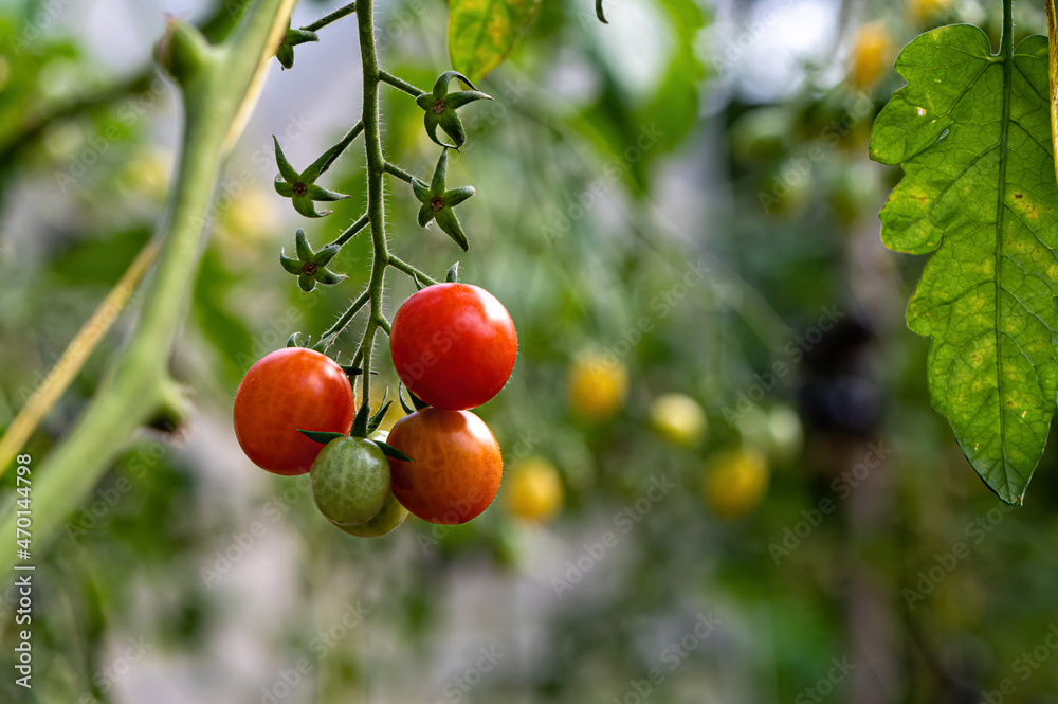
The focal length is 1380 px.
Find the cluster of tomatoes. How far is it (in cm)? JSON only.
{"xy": [419, 444], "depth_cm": 31.0}
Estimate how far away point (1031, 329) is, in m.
0.32
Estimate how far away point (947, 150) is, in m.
0.32
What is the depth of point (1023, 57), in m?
0.33
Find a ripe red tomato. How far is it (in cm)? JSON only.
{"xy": [291, 408], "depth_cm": 30.3}
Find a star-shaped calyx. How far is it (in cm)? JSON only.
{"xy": [442, 201], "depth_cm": 29.4}
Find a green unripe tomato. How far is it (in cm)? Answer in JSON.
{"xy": [350, 481], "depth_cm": 29.2}
